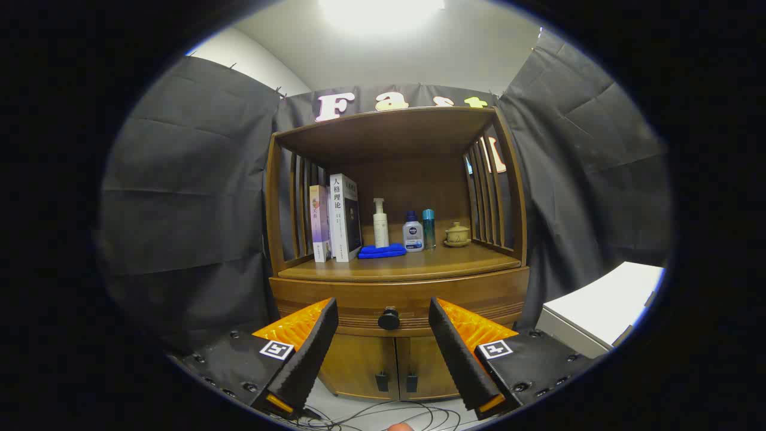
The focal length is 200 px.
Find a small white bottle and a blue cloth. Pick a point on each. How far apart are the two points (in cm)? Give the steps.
Small white bottle: pixel (413, 228), depth ≈ 57.6 cm
Blue cloth: pixel (395, 250), depth ≈ 53.7 cm
Gap across the image ≈ 8.9 cm
Depth gap = 57.6 - 53.7 = 3.9 cm
Distance = √(gap across the image² + depth gap²) = √(8.9² + 3.9²) = 9.7 cm
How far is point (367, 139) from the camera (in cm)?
49.9
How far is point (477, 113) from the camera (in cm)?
36.0
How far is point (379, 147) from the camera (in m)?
0.57
